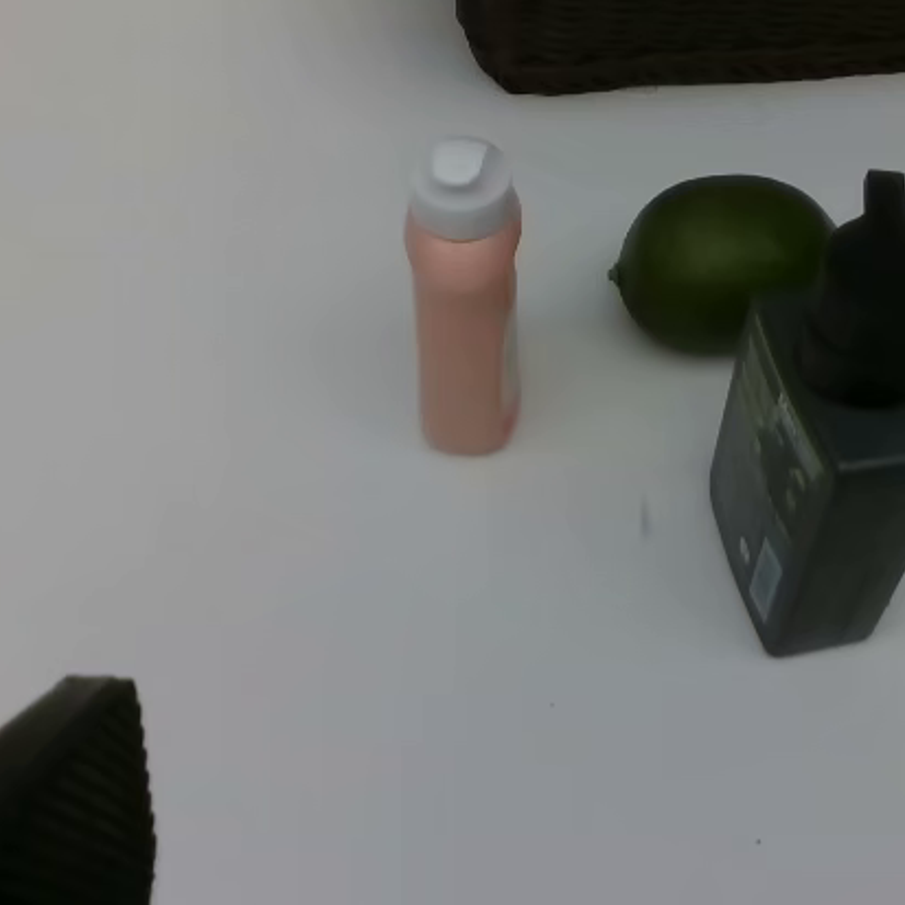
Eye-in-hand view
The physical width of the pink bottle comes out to 0.029 metres.
